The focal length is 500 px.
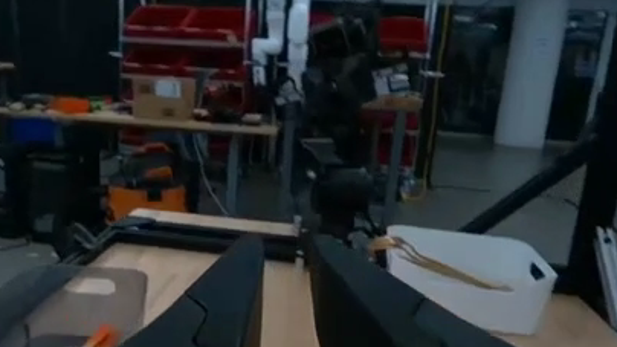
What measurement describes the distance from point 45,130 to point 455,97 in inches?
163.84

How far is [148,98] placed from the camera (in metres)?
2.800

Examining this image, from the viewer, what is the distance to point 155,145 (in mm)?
2988

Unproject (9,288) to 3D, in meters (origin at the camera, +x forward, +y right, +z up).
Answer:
(0.509, -0.330, -0.127)

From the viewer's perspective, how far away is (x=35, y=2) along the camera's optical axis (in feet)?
14.586

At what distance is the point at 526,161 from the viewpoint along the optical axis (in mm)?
5525

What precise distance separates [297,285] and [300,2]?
2144 millimetres

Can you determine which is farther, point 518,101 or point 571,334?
point 518,101

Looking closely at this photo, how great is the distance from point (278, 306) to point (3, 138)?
3331 millimetres

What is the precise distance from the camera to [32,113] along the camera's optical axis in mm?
2795

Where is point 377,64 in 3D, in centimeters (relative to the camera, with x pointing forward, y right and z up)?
(64.8, 8.7, 13.9)

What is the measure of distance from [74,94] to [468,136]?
4.141m

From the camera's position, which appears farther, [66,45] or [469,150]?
[469,150]

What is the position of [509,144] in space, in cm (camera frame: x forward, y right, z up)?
(568.3, 216.7, 31.6)

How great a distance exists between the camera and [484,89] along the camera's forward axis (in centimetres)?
554.6

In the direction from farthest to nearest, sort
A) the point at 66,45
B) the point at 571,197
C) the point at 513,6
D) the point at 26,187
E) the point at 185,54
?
the point at 513,6 > the point at 571,197 > the point at 66,45 > the point at 185,54 > the point at 26,187

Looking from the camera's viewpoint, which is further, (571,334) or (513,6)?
(513,6)

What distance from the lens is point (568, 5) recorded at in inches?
212.74

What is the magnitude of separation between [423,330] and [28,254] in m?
3.069

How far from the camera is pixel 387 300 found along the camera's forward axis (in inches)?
2.96

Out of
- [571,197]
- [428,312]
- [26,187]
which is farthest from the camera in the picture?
[571,197]

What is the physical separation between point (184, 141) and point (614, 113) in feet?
9.565

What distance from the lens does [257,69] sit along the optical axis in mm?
2791
